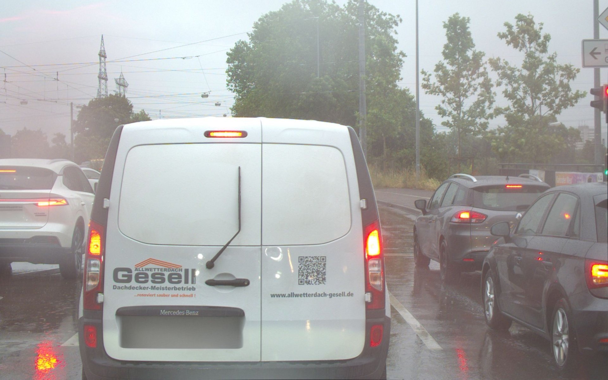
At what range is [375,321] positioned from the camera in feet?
19.1

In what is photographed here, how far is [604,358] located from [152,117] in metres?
3.52

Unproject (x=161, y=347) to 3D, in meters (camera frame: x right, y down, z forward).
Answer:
(-0.74, 0.84, 5.72)

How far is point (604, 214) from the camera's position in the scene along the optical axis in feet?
24.2

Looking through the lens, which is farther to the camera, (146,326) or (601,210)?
(601,210)

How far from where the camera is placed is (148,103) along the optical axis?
228 inches

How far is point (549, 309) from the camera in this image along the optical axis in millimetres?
7331

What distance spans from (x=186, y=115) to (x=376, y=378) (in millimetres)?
1708

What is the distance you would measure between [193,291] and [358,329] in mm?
911

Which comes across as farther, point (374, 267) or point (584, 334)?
point (584, 334)

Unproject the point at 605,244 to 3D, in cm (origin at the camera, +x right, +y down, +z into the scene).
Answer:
(203, 39, 727)

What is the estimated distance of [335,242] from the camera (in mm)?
5767

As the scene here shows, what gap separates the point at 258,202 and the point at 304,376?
0.95 metres

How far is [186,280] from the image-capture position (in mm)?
5749

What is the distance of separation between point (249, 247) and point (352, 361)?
81 centimetres

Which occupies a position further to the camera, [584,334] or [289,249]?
[584,334]

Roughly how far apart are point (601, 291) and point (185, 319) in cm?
311

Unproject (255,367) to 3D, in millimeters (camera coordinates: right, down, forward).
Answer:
(-246, 949, 5724)

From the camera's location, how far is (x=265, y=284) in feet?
18.9

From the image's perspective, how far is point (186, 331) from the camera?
18.8 feet

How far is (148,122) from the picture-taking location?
227 inches
